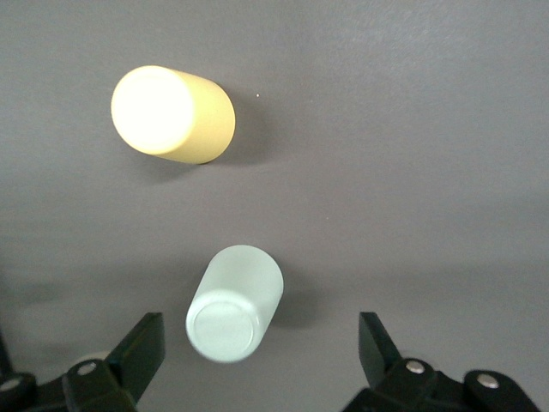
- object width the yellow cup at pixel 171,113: 2.3 inches
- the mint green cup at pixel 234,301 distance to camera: 8.6 inches
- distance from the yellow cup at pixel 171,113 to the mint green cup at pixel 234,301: 5.0 inches
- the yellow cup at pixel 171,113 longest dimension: 4.0 inches
